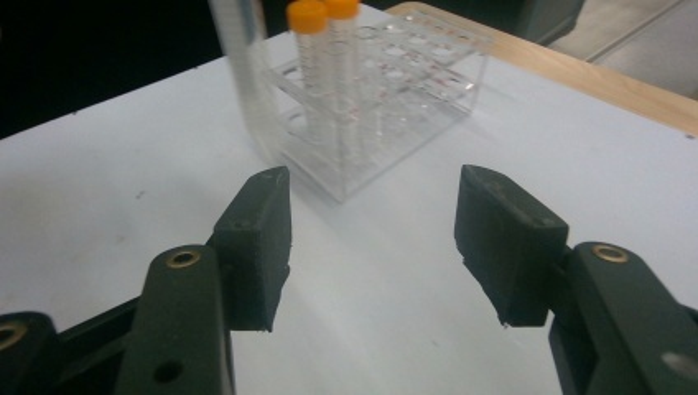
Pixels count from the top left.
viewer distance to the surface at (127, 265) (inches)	9.0
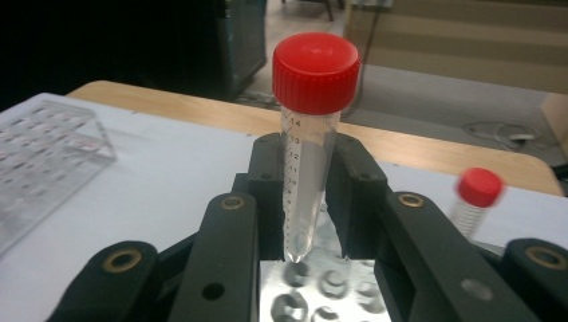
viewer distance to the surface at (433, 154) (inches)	16.1
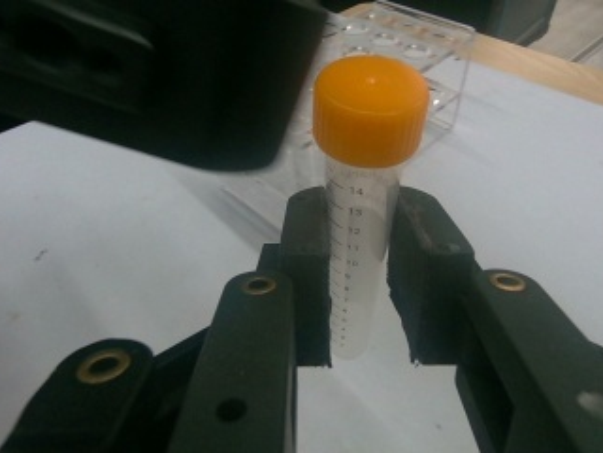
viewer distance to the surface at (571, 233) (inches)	8.8
